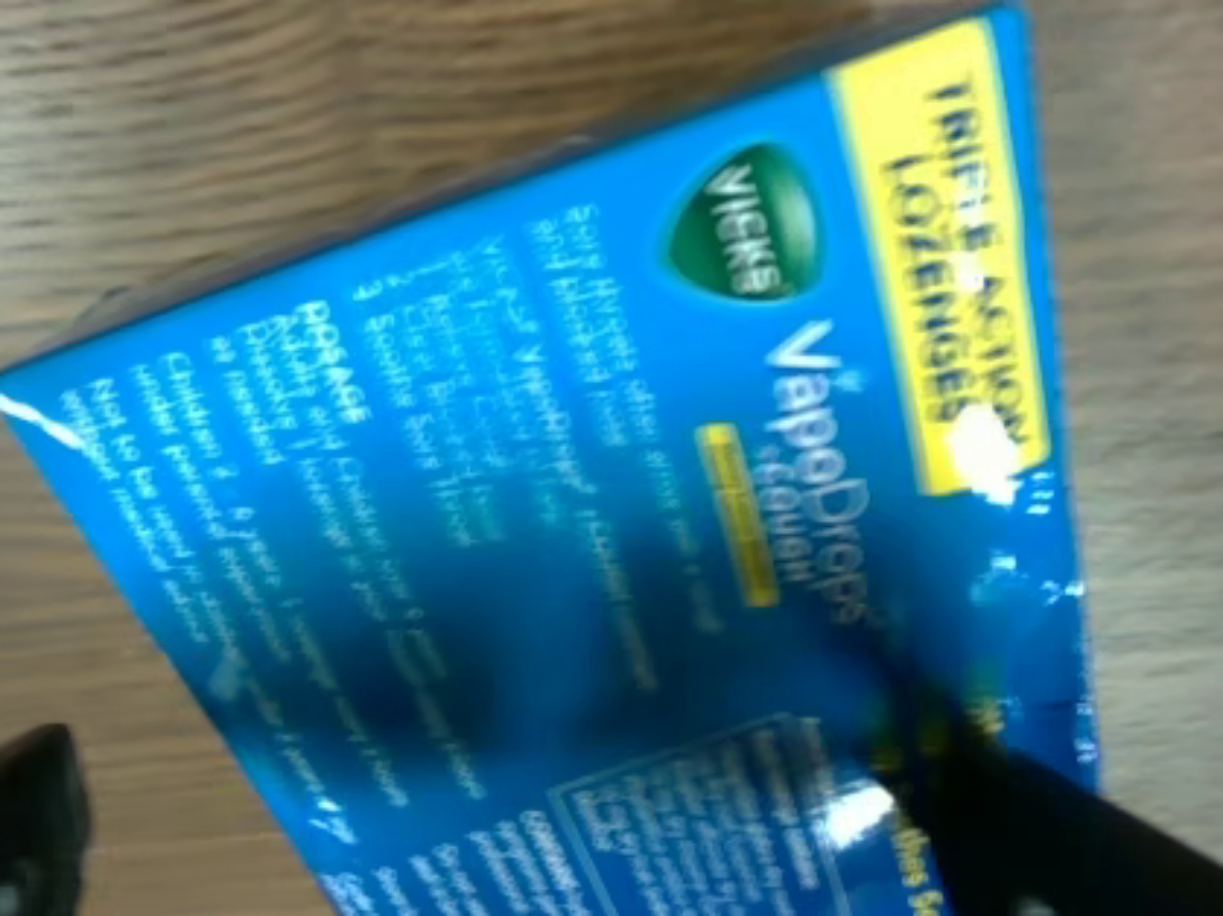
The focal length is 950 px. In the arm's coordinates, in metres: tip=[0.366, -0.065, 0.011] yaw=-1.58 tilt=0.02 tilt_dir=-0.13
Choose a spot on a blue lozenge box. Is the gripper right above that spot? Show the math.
Blue lozenge box: at (512, 471)
Where the gripper would land: (529, 775)
Error right in the image ≈ 0.000 m
Error up in the image ≈ 0.041 m
Image right, in the arm's axes = (cos(yaw), sin(yaw)) = (cos(-1.58), sin(-1.58)) = (-0.009, -1.000)
Image up, in the arm's axes = (-sin(yaw), cos(yaw)) = (1.000, -0.009)
Move = error right * image right + error up * image up = 0.000 * (-0.009, -1.000) + 0.041 * (1.000, -0.009) = (0.041, 0.000) m
Goal = tip + move = (0.366, -0.065) + (0.041, 0.000) = (0.407, -0.065) m
Length of the move = sqrt(0.041^2 + 0.000^2) = 0.041 m
Lined up (within 0.02 m)? 0.041 >= 0.02, so no
